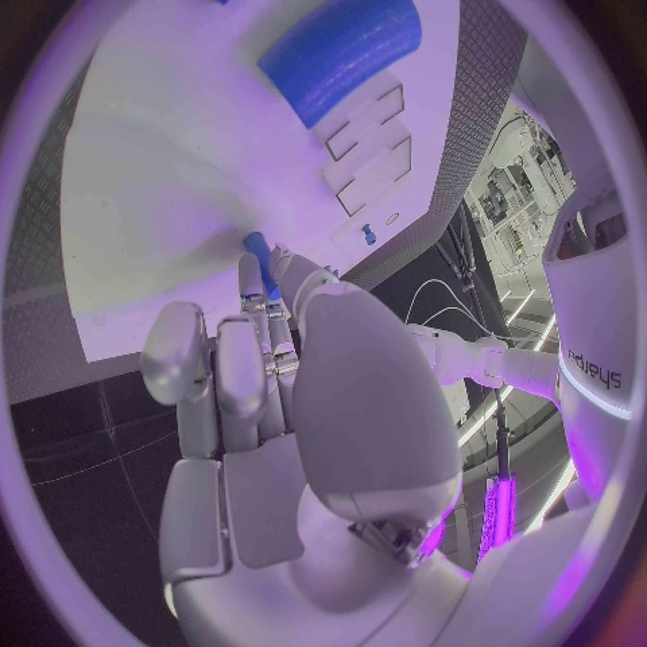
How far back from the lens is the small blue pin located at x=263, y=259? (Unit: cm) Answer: 12.7
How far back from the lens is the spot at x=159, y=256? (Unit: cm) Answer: 9.5
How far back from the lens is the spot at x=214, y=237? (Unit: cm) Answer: 11.7
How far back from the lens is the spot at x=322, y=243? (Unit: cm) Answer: 20.8
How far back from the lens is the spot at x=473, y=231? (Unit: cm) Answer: 100.9
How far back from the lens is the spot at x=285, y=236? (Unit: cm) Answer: 16.3
